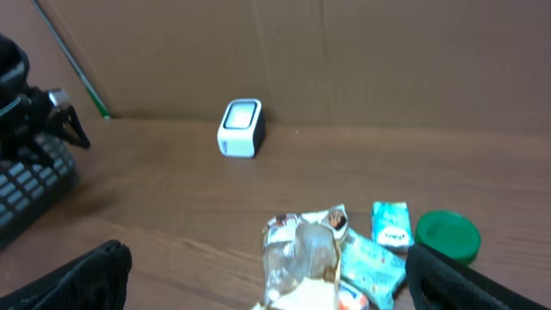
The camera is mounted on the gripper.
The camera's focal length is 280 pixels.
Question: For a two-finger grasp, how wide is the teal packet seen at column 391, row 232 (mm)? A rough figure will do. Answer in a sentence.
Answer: The span of the teal packet seen at column 391, row 232 from edge to edge is 52 millimetres.

